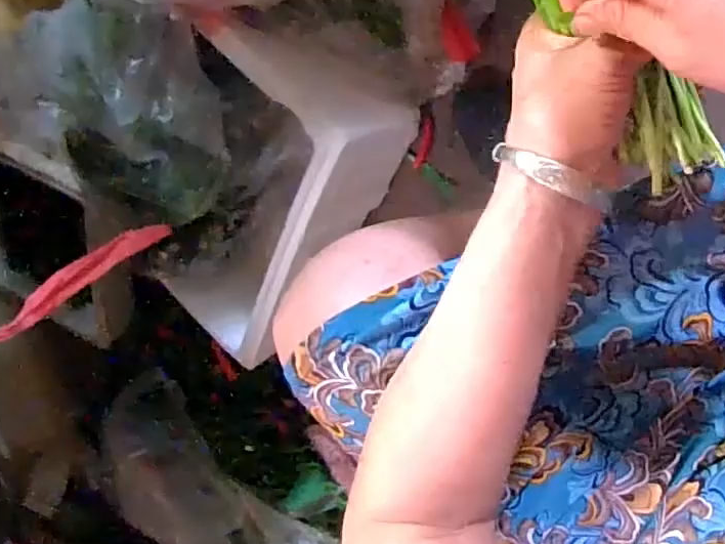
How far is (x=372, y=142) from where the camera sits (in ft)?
2.391

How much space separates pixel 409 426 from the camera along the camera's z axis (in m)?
0.309

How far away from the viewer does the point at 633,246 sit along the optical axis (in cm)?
33.8

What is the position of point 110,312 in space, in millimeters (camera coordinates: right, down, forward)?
(-509, 91, 1178)

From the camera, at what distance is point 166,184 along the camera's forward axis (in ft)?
2.408

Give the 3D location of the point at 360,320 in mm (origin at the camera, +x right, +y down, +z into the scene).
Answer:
(-2, 27, 360)

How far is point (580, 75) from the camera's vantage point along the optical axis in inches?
9.70

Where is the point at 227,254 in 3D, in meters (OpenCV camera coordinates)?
(-0.197, -0.020, 0.896)

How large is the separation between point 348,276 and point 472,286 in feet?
0.393

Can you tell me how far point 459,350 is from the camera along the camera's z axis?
11.48 inches

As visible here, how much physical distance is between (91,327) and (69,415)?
1.072 ft

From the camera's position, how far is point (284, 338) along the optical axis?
1.286ft

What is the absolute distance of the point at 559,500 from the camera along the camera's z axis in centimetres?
36.1

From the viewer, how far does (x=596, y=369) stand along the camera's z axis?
1.214 ft
